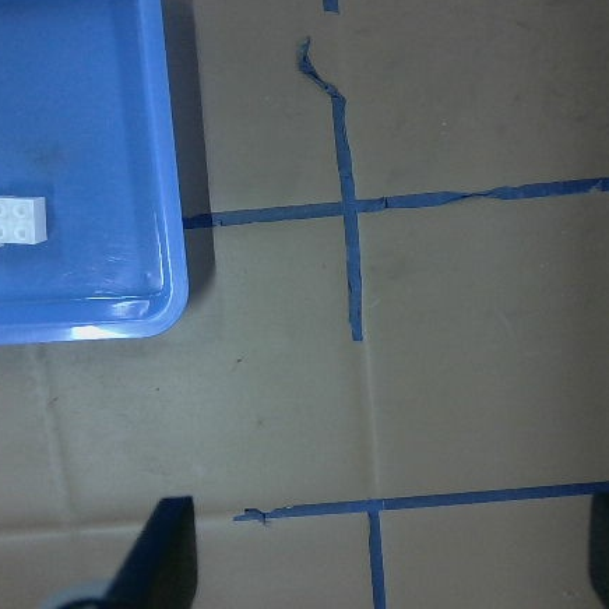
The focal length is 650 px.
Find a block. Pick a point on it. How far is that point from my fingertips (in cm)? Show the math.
Where the fingertips would meet: at (389, 512), depth ~ 16.0 cm
Block: at (17, 217), depth ~ 45.1 cm
Forward = object depth - fingertip depth = 45.1 - 16.0 = 29.1 cm
Right of the fingertips ~ -24.1 cm
Down from the fingertips ~ -9.7 cm
Straight-line distance = sqrt(forward**2 + right**2 + down**2) = sqrt(29.1**2 + (-24.1)**2 + (-9.7)**2) = 39.0 cm
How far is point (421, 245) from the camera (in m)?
0.474
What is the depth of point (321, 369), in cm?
49.4
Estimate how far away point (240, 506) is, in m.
0.518
